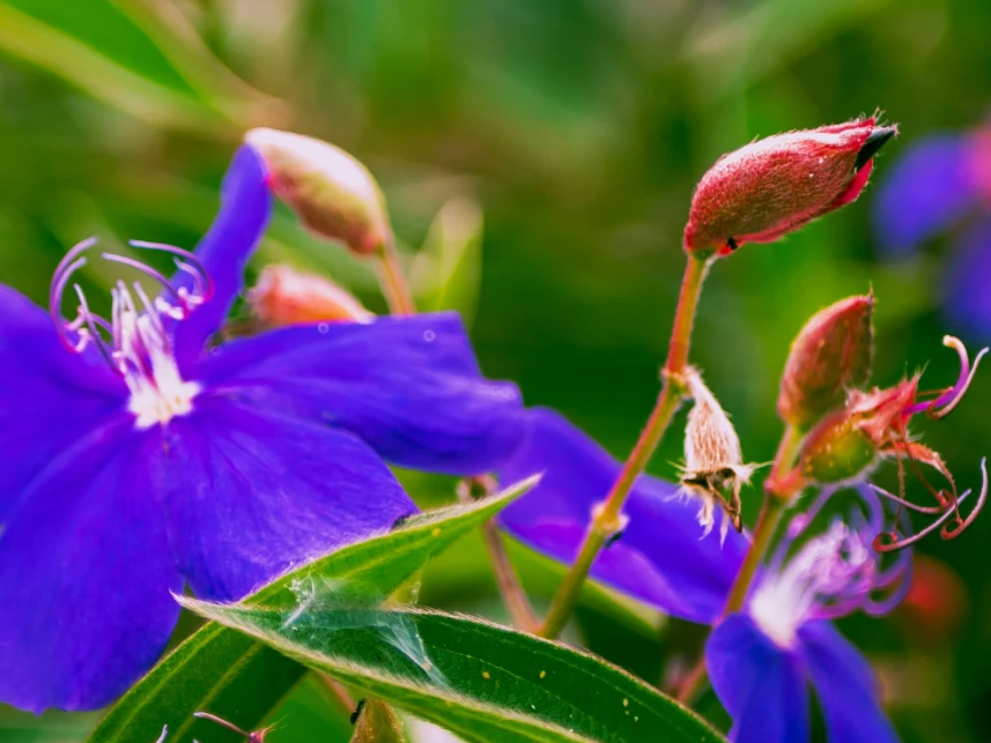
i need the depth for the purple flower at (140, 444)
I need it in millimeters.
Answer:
roughly 264 mm
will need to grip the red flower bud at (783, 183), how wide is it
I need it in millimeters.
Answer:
roughly 9 mm
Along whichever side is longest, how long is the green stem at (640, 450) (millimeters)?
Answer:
roughly 37 mm
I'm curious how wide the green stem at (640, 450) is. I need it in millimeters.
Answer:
roughly 2 mm
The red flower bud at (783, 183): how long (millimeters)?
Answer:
roughly 22 mm
